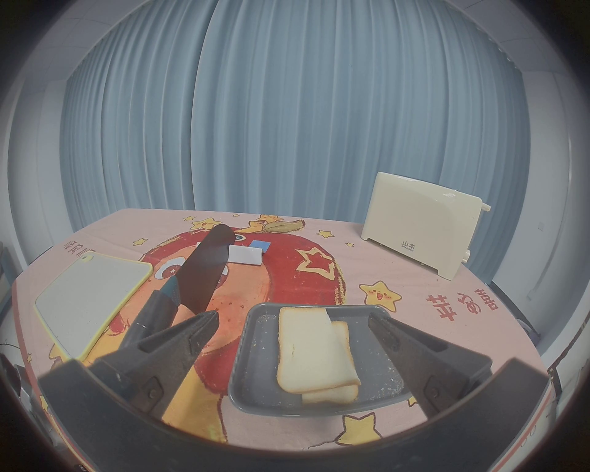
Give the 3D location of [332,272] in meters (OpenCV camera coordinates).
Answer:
(0.059, 0.056, 0.246)

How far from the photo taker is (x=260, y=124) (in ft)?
2.416

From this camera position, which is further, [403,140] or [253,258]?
[403,140]

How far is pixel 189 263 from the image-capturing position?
0.140m

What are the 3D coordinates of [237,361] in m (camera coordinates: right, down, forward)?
(-0.047, 0.101, 0.105)

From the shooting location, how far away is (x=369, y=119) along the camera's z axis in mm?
679

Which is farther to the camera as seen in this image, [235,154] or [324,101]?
[235,154]

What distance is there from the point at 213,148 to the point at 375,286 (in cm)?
105.7

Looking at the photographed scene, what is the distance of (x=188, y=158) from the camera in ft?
2.724

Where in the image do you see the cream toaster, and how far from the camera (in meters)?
[424,222], 0.246 meters

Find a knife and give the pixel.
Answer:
(197, 271)

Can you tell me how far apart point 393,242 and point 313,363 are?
0.291 metres

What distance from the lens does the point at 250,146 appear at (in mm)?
819

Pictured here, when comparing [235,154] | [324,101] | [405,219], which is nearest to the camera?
[405,219]

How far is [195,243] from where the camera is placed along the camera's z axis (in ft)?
0.952

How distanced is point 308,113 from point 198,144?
2.140 ft

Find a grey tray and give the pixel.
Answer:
[257,363]

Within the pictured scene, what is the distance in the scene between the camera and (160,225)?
0.356m

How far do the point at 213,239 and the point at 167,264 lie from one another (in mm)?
116

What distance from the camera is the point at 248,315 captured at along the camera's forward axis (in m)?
0.148
